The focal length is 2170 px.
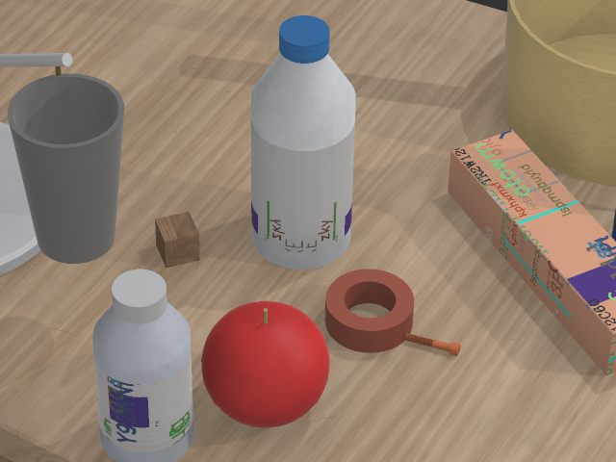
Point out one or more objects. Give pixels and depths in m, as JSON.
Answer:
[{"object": "cup", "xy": [69, 172], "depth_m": 1.220}]

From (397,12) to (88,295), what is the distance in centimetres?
35.8

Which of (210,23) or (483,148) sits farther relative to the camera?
(210,23)

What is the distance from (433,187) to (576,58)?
171 mm

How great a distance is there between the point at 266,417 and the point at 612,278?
0.236m

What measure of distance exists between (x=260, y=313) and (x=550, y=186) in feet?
0.776

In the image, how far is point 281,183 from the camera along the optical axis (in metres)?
1.329

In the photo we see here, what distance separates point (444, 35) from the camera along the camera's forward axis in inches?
61.27

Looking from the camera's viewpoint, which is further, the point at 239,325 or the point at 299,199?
the point at 299,199

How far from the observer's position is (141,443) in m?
1.236

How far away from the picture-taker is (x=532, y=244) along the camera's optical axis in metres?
1.342

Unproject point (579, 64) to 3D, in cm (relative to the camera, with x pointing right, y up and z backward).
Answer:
(17.3, 10.6, -138.0)

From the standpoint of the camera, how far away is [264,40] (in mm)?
1548

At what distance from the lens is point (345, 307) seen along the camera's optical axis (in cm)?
132.4

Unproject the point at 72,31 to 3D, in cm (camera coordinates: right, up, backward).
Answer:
(-16.9, 14.3, -155.4)

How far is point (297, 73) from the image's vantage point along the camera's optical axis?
1290 mm

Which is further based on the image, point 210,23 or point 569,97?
point 210,23

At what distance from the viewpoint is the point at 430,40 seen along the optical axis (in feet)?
5.089
